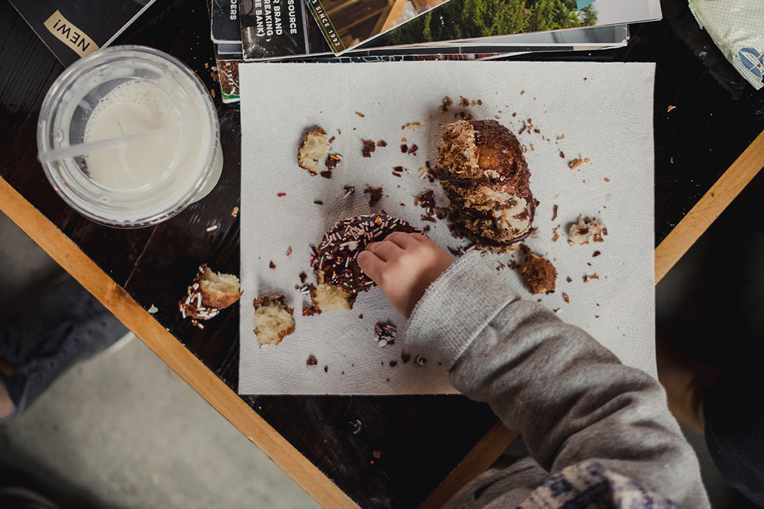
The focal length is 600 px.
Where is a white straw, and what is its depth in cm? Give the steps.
Location: (94, 146)
Endpoints: (37, 158), (158, 129)
Span in the image = √((158 - 37)² + (158 - 129)²) = 124 px
Real span ≈ 6.5 cm
Distance from the camera = focal length × real span / span in the image = 600 × 6.5 / 124 = 31.5 cm
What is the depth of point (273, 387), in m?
0.398
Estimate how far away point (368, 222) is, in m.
0.396
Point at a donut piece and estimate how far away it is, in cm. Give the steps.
Location: (486, 184)
Endpoints: (465, 121), (508, 249)
Span in the image = √((508 - 465)² + (249 - 121)²) = 135 px
Real span ≈ 8.4 cm
Distance from the camera = focal length × real span / span in the image = 600 × 8.4 / 135 = 37.3 cm
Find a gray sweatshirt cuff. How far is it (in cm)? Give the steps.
Location: (458, 308)
Endpoints: (423, 345), (491, 270)
Span in the image = √((491 - 423)² + (345 - 270)²) = 101 px
Real span ≈ 6.1 cm
Distance from the camera = focal length × real span / span in the image = 600 × 6.1 / 101 = 36.2 cm
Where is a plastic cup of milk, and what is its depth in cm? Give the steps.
Location: (129, 136)
Endpoints: (45, 96), (218, 179)
Span in the image = √((218 - 45)² + (179 - 96)²) = 192 px
Real span ≈ 11.2 cm
Distance from the camera = focal length × real span / span in the image = 600 × 11.2 / 192 = 35.0 cm
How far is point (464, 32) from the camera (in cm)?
39.6
